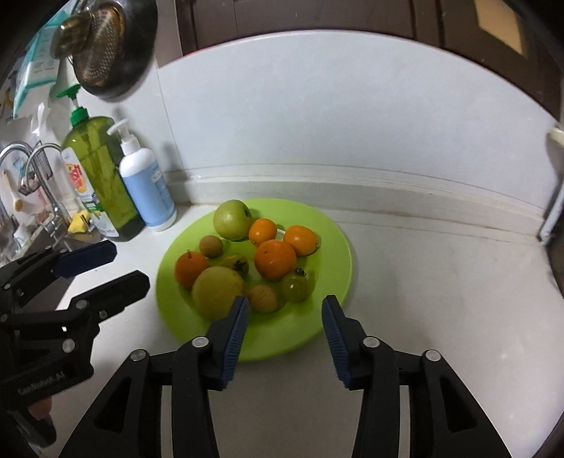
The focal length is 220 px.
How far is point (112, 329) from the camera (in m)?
0.19
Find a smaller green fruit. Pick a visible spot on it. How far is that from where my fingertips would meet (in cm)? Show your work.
Where the fingertips would meet: at (286, 302), depth ≈ 12.9 cm
Smaller green fruit: at (238, 263), depth ≈ 21.3 cm
Ahead = object depth - fingertip depth = 21.3 - 12.9 = 8.4 cm
Right of the fingertips ≈ -4.8 cm
Down from the fingertips ≈ -1.6 cm
Straight-line distance = √(ahead² + right² + down²) = √(8.4² + (-4.8)² + (-1.6)²) = 9.8 cm
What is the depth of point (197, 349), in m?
0.07
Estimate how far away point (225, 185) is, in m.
0.32
